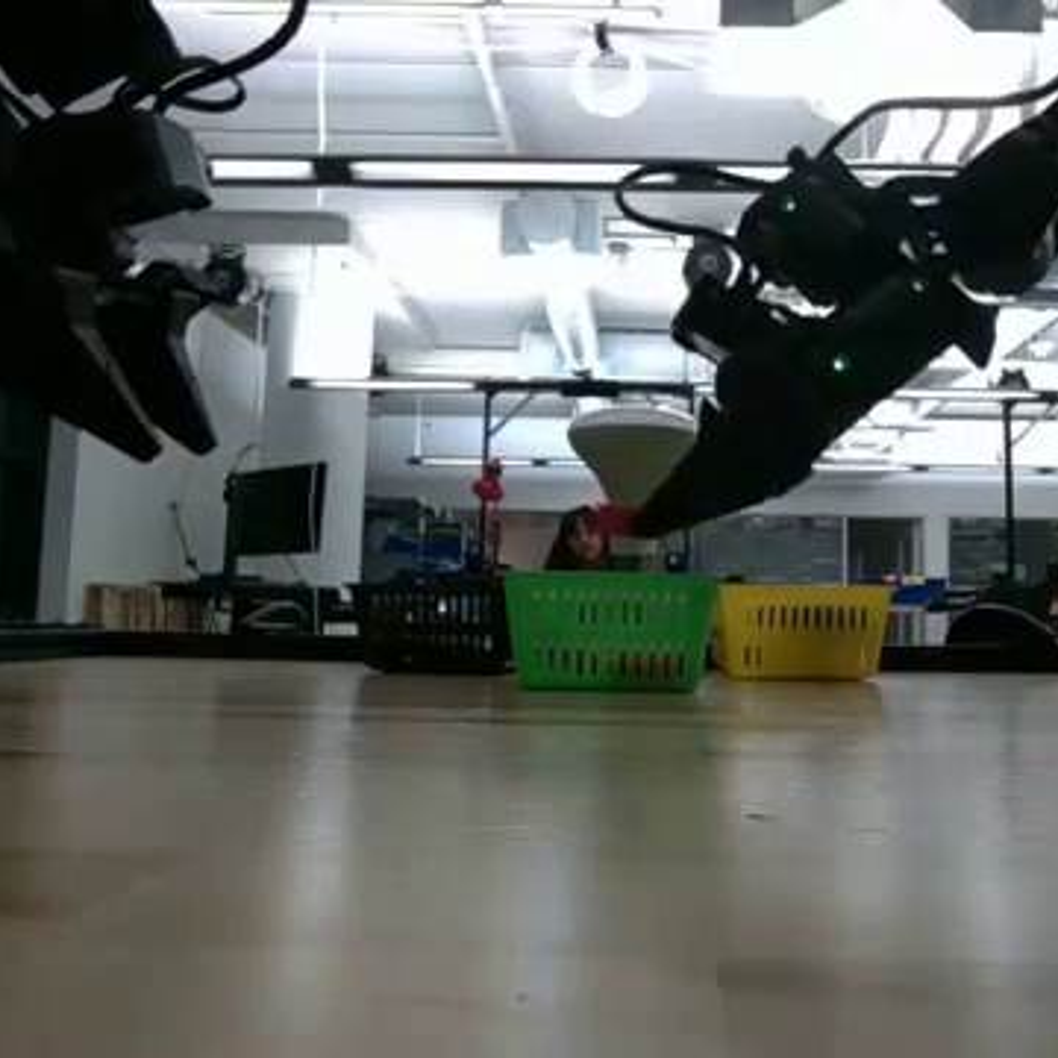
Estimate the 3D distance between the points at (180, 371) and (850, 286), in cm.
35.2
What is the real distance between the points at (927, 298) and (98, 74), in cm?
40.4
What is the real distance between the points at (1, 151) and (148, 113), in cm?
6.0
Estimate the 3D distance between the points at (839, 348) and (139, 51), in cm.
35.5
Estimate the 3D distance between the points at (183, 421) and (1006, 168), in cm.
41.4
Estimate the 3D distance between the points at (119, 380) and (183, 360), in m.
0.060
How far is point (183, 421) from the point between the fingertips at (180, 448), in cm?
2.6
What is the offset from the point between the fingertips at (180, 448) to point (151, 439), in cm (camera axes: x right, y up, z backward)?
0.1, 0.1, 2.6
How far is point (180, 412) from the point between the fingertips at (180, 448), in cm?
2.9
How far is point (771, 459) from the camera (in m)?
0.483
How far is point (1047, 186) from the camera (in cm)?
47.3
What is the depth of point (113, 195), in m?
0.397
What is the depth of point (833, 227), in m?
0.519
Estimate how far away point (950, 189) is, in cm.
47.8
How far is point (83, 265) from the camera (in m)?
0.411
